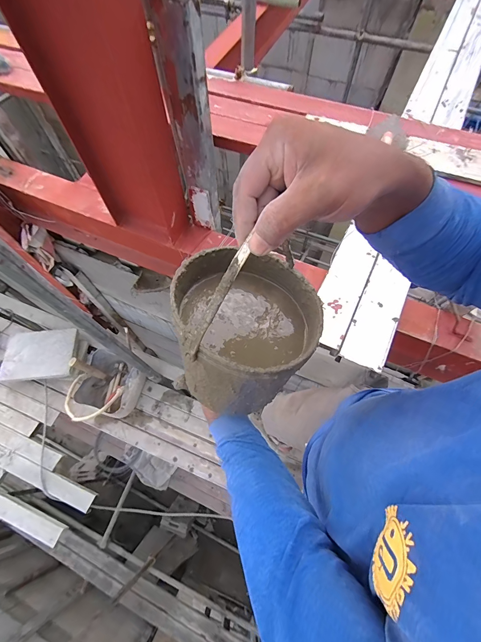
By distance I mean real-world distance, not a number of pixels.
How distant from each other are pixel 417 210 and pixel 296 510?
0.391 meters

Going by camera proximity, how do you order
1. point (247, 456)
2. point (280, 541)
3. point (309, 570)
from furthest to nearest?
point (247, 456) > point (280, 541) > point (309, 570)

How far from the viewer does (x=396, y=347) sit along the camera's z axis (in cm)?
94.6

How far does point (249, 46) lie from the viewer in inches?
41.83

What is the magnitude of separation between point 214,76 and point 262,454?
1315 millimetres

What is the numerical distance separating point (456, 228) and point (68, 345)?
1.832 metres

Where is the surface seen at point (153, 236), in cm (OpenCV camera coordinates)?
(-27.0, -26.4, 89.6)

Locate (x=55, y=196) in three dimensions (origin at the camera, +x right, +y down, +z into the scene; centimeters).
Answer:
(-61.5, -41.2, 95.8)

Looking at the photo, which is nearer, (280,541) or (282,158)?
(282,158)

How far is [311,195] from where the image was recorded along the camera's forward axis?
0.190 metres

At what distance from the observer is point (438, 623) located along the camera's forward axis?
0.167m

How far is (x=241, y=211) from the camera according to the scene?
22.2 centimetres

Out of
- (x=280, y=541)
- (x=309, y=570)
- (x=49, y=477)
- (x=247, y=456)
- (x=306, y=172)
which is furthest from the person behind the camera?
(x=49, y=477)

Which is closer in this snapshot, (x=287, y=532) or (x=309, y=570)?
(x=309, y=570)

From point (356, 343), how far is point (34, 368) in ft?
5.329

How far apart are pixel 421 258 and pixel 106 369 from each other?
160.6 cm

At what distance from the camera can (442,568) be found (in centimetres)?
18.0

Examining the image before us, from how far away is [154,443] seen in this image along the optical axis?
1.459m

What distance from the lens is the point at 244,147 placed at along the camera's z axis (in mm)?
963

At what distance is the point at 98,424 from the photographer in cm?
150.7

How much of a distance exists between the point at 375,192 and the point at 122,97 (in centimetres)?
64.9

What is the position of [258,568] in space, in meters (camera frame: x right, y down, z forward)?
(0.021, 0.302, 0.352)
